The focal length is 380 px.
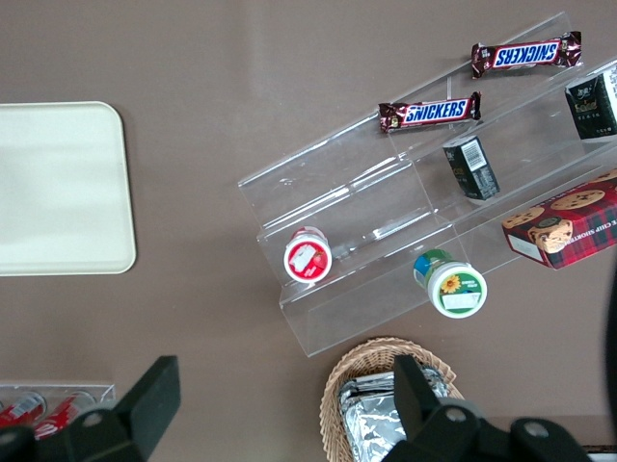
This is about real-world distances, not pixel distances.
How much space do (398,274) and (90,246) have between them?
0.459m

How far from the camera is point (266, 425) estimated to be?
62.9 cm

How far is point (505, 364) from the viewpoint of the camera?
1.989 ft

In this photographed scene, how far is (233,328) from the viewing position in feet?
1.973

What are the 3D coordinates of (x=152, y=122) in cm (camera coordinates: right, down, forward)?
(-23.0, -15.1, 54.8)

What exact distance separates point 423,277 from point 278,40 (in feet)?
1.219

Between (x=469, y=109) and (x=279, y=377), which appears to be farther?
(x=279, y=377)

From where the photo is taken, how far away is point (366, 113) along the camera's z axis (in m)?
0.538

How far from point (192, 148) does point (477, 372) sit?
558mm

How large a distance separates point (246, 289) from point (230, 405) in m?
0.200

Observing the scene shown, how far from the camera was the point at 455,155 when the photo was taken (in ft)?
1.459

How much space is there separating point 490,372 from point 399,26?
1.755ft

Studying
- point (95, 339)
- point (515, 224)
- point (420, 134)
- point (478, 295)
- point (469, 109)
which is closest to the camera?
point (478, 295)

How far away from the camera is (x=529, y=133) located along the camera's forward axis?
53.7 cm

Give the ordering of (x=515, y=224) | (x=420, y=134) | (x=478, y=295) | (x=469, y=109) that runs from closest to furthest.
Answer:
(x=478, y=295) → (x=515, y=224) → (x=469, y=109) → (x=420, y=134)

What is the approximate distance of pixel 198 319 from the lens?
23.62 inches

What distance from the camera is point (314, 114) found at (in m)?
0.539

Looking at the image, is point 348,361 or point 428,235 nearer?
point 428,235

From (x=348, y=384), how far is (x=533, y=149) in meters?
0.430

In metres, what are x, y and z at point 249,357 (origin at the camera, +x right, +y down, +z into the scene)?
(-0.104, 0.207, 0.610)

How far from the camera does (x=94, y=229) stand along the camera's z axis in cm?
57.8

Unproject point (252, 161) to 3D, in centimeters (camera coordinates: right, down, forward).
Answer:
(-9.0, -9.7, 55.2)

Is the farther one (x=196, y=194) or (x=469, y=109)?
(x=196, y=194)
